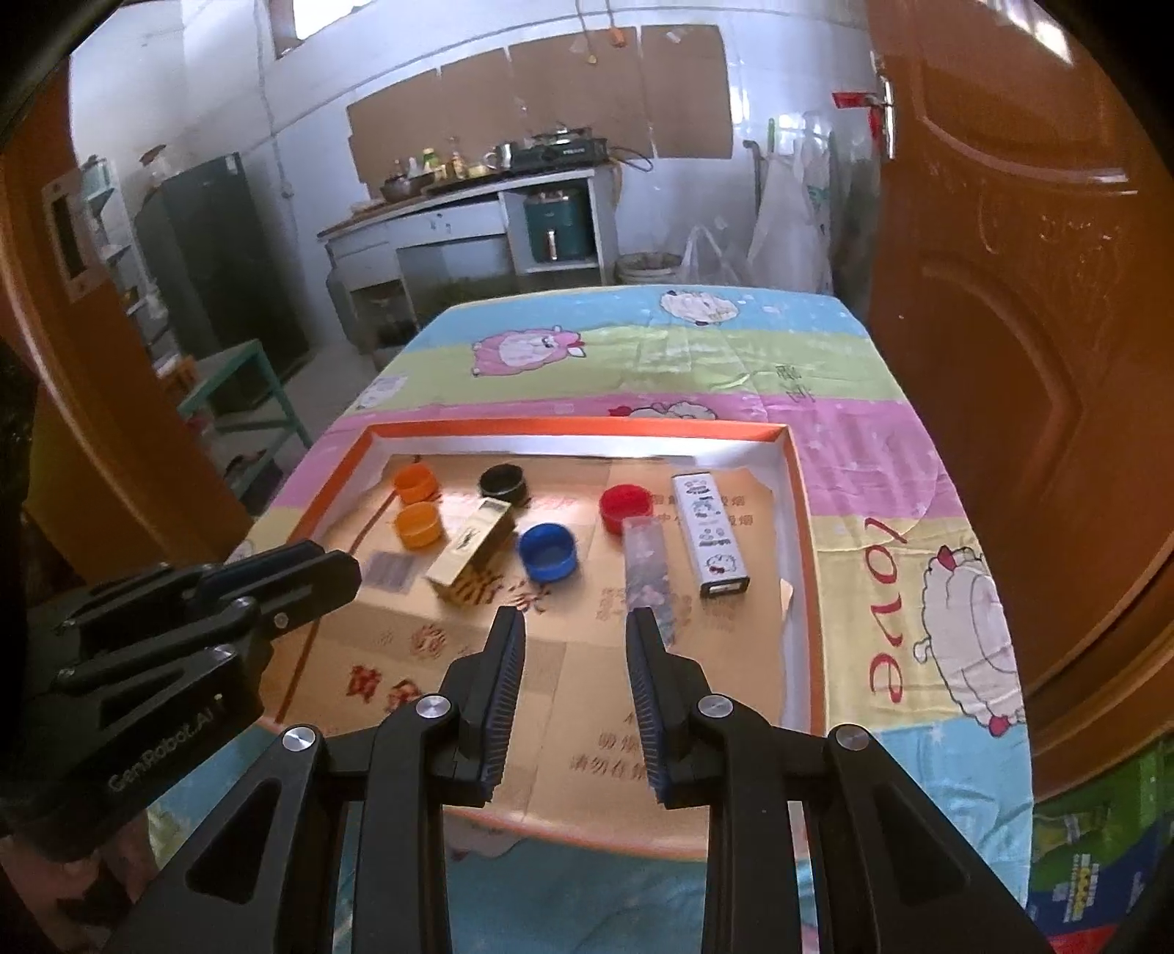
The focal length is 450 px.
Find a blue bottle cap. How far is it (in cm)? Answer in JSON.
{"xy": [548, 544], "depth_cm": 23.8}
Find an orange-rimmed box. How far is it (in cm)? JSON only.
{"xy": [572, 783], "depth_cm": 16.2}
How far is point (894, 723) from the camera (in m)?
0.151
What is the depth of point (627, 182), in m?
1.556
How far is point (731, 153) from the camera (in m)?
1.381
